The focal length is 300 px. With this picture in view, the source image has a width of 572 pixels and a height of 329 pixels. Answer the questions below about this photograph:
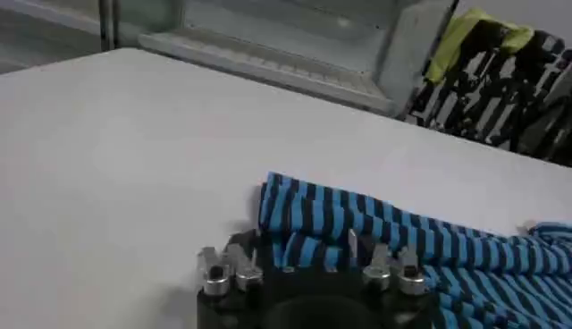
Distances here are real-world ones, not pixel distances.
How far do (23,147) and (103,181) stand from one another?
83 mm

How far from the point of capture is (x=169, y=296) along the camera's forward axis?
0.561ft

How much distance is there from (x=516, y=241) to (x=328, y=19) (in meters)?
1.218

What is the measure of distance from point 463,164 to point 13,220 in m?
0.566

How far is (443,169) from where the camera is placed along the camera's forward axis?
1.486 feet

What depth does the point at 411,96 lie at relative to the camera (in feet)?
3.065

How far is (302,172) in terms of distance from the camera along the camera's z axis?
0.336 metres

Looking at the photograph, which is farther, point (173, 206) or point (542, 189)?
point (542, 189)

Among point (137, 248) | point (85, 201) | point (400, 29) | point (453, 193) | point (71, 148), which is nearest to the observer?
point (137, 248)

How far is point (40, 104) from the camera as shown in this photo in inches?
12.69

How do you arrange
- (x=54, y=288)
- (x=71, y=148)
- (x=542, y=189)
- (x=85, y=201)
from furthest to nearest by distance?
1. (x=542, y=189)
2. (x=71, y=148)
3. (x=85, y=201)
4. (x=54, y=288)

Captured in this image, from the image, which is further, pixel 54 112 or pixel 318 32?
pixel 318 32

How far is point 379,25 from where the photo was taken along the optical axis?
4.142 feet

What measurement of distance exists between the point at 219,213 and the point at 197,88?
0.320 meters

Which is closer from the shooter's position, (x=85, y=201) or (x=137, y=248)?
(x=137, y=248)

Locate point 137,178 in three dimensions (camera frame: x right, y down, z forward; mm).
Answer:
(-130, 9, 256)

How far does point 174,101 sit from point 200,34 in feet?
3.109

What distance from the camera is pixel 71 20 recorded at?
942 mm

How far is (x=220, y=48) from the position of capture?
1.097m

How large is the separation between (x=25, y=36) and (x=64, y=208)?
1.588 m

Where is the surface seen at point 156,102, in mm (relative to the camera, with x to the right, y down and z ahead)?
(-179, -90, 404)

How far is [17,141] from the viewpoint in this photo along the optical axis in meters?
0.257

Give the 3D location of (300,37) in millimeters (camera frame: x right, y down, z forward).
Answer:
(61, -576, 1303)
